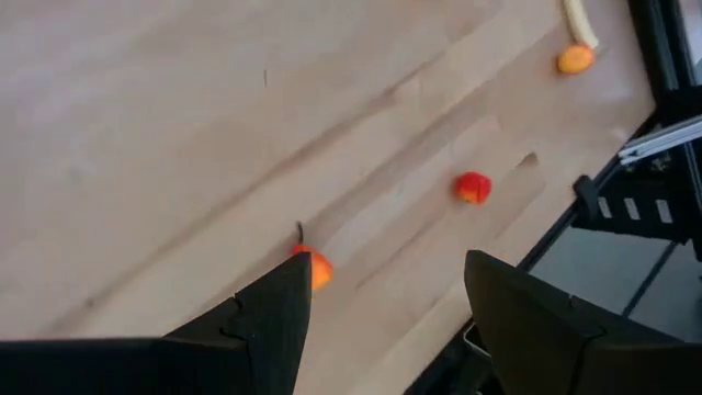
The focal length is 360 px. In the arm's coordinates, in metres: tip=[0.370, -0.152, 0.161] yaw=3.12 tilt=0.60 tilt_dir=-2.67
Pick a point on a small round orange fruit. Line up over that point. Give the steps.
Small round orange fruit: at (576, 59)
Going straight down, the gripper lands at: (251, 212)
Error right in the picture ≈ 0.336 m
Error up in the picture ≈ 0.147 m
Picture right, in the arm's axes = (cos(yaw), sin(yaw)) = (cos(3.12), sin(3.12)) = (-1.000, 0.022)
Picture up, in the arm's axes = (-sin(yaw), cos(yaw)) = (-0.022, -1.000)
Move = error right · picture right + error up · picture up = 0.336 · (-1.000, 0.022) + 0.147 · (-0.022, -1.000) = (-0.339, -0.140) m
Goal = tip + move = (0.370, -0.152) + (-0.339, -0.140) = (0.031, -0.292) m
Length of the move = √((-0.339)² + (-0.140)²) = 0.367 m
Lined up already (within 0.02 m)? 0.367 ≥ 0.02, so no
